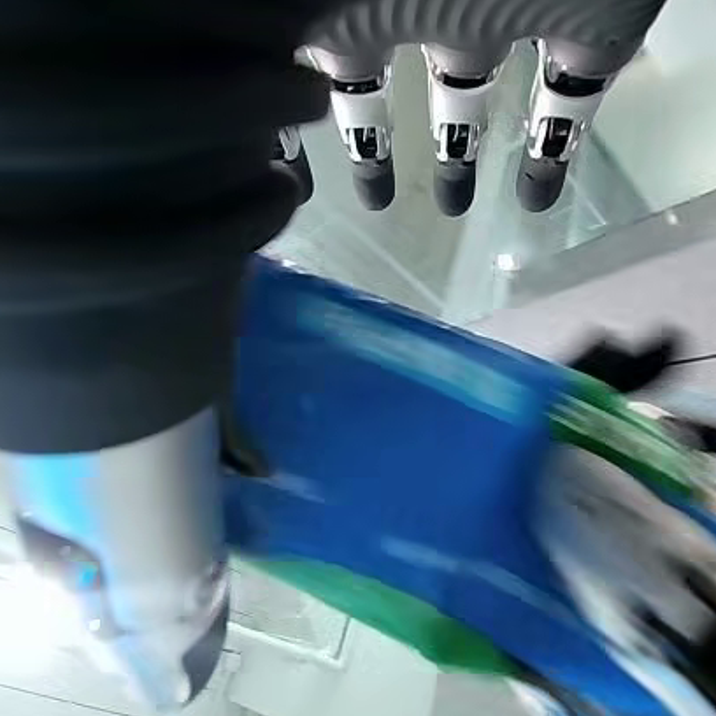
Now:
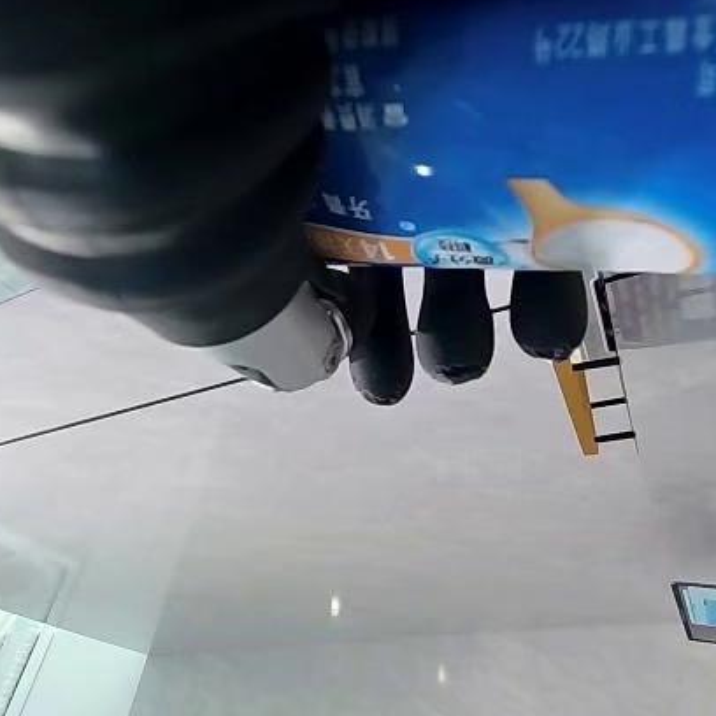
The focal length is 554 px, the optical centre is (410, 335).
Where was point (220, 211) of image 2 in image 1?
on the gripper
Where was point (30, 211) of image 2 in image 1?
moved
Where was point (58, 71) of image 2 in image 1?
on the gripper
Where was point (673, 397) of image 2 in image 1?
out of view
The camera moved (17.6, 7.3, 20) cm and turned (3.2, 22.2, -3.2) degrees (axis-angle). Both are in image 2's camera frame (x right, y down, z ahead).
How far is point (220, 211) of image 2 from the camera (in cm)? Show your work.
Same point in image 1: it moves with the camera, so can't triangulate
Estimated depth ≈ 7.1 cm
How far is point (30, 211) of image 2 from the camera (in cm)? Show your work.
Same point in image 1: it moved, so can't triangulate
Estimated depth ≈ 6.5 cm
